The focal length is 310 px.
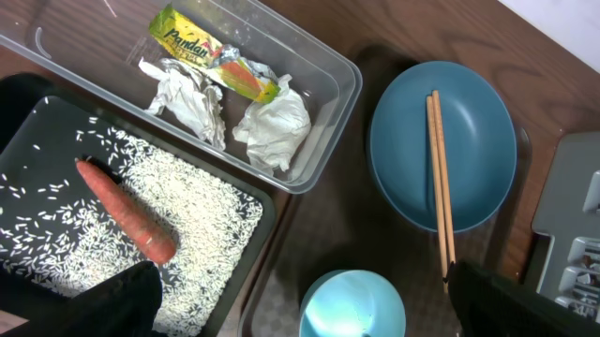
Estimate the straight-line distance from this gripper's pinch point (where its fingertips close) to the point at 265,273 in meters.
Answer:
0.265

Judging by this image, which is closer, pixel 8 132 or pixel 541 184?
pixel 8 132

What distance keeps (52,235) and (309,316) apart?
27.8 cm

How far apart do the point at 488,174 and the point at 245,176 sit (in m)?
0.311

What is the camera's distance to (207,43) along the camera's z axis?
31.9cm

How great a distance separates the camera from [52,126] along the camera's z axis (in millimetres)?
298

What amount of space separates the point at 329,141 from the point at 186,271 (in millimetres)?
204

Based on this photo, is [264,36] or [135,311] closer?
[135,311]

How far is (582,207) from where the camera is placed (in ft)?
1.304

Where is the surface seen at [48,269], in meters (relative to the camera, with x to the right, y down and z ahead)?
(-0.245, 0.097, 0.291)

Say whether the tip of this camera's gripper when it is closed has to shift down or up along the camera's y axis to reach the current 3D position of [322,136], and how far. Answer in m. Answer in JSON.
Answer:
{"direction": "up", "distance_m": 0.065}

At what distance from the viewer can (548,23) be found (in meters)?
0.450

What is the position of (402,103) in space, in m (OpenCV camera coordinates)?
(0.128, -0.084, 0.389)

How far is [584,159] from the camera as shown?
42.2cm

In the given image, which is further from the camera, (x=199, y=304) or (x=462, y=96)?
(x=462, y=96)

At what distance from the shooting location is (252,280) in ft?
1.113

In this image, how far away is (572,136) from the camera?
454mm

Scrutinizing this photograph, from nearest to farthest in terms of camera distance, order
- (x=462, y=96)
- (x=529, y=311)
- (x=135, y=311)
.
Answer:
(x=529, y=311) → (x=135, y=311) → (x=462, y=96)

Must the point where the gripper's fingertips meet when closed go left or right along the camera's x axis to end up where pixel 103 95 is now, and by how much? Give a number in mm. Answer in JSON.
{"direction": "left", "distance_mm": 154}

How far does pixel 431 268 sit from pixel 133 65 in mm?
428

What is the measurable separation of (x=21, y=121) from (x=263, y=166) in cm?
23.7

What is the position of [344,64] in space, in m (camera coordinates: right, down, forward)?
(0.038, -0.095, 0.277)

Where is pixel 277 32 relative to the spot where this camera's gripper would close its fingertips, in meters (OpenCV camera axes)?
(-0.022, -0.160, 0.185)

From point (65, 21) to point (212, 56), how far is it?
0.152 m

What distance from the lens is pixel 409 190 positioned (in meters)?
0.390

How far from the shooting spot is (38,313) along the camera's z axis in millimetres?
281

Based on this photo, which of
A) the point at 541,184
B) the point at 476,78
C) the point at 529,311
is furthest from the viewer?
the point at 541,184
